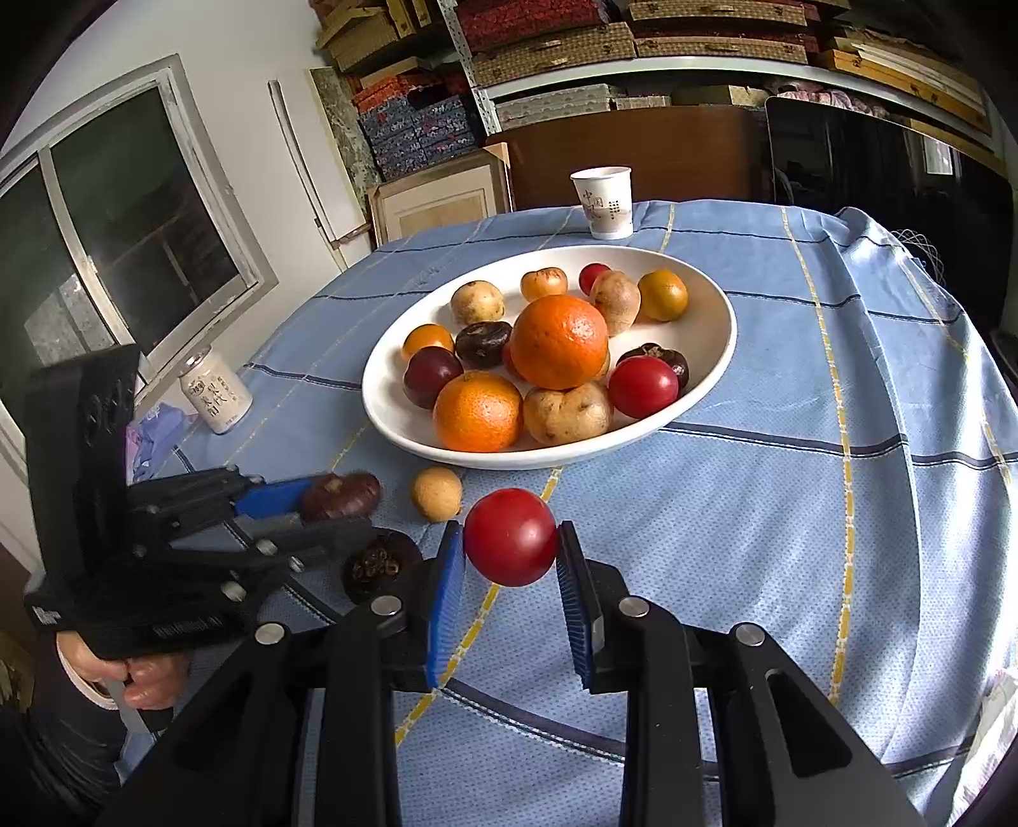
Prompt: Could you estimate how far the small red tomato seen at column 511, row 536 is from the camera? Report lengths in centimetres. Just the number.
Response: 11.6

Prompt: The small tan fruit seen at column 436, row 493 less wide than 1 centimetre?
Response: nope

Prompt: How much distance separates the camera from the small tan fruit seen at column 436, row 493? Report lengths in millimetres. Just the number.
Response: 192

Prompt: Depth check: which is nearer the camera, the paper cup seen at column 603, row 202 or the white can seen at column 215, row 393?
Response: white can

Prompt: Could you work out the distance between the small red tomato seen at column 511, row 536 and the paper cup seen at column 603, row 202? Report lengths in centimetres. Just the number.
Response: 41.9

